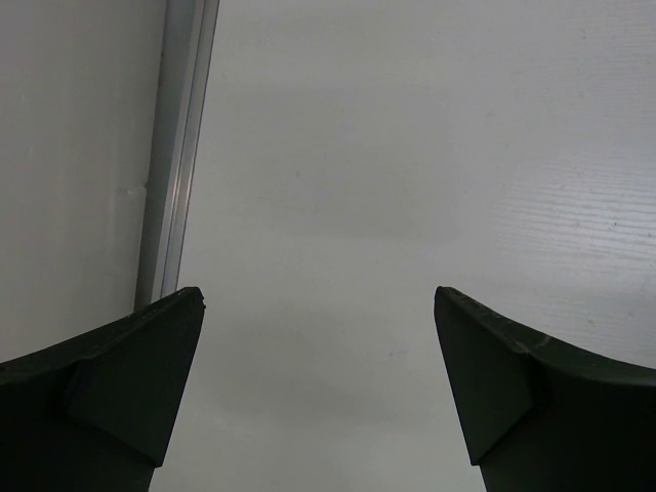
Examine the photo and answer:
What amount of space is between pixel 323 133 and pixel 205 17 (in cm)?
16.9

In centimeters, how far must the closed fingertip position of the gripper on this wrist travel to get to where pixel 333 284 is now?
17.1

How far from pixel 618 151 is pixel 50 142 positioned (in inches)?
16.88

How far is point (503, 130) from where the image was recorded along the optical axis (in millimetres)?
292

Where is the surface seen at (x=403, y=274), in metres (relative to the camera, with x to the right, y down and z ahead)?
(0.055, 0.017, 0.306)

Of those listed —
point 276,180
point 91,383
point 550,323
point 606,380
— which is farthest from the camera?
point 276,180

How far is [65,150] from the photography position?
1.105 ft

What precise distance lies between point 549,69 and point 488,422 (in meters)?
0.280

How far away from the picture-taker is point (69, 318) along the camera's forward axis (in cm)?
35.6

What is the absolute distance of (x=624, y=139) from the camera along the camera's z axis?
270 millimetres

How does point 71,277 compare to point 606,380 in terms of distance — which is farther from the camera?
point 71,277

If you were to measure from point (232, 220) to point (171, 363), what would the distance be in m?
0.237

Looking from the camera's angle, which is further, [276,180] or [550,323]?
[276,180]

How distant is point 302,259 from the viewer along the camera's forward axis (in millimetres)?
329

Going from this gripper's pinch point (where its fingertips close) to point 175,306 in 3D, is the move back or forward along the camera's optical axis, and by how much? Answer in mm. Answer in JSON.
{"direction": "back", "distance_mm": 21}

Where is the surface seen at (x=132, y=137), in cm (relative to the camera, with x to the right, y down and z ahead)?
(-20.6, -11.8, 41.3)

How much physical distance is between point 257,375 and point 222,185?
16.7 cm

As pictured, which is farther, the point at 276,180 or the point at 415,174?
the point at 276,180

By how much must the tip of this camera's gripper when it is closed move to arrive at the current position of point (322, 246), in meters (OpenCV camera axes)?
(-0.001, -0.021, 0.176)

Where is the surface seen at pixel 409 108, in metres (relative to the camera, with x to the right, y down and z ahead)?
(0.061, -0.112, 0.313)

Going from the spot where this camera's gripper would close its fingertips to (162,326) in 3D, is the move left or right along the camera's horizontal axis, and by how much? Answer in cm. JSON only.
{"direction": "left", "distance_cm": 4.4}

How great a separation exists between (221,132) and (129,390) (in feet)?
0.981

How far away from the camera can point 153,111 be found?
43.9cm

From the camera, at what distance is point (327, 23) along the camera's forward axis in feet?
1.103

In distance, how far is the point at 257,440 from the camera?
1.083ft

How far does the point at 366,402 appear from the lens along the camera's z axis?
0.307 metres

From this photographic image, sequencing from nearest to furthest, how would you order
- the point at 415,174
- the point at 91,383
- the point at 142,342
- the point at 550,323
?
the point at 91,383
the point at 142,342
the point at 550,323
the point at 415,174
